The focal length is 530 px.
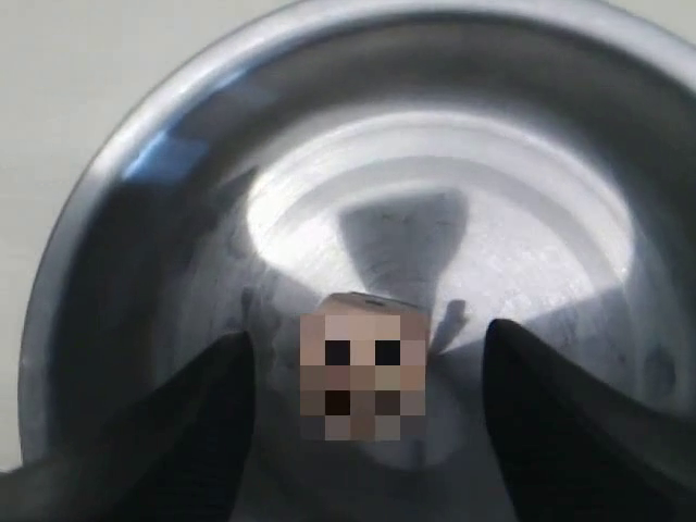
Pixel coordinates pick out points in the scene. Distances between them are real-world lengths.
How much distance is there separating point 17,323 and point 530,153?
0.528ft

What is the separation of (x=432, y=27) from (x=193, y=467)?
0.10m

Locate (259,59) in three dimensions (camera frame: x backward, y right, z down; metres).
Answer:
(-0.116, -0.019, -0.039)

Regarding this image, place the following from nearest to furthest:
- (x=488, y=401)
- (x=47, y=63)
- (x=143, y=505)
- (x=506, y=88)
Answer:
(x=143, y=505) → (x=488, y=401) → (x=506, y=88) → (x=47, y=63)

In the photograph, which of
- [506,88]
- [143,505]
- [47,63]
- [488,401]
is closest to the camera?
[143,505]

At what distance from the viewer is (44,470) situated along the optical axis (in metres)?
0.07

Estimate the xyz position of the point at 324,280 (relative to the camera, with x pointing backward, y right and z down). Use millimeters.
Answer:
(-156, -6, 12)

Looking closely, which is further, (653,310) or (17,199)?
(17,199)

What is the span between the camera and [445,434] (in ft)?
0.50

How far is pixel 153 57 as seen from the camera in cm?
16.2

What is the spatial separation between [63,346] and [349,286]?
0.241 feet

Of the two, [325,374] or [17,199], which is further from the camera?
[17,199]

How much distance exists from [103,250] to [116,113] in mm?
57

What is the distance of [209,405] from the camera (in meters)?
0.09

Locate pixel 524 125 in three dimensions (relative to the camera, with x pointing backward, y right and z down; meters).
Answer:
(-0.147, 0.048, -0.031)

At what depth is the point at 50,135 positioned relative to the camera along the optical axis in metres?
0.17

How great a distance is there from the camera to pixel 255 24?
11.4cm

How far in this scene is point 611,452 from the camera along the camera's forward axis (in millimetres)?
65

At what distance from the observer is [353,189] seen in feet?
0.51

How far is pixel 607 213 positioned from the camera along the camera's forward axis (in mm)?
146

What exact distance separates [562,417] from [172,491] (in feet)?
0.18

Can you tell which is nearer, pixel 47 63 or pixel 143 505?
pixel 143 505
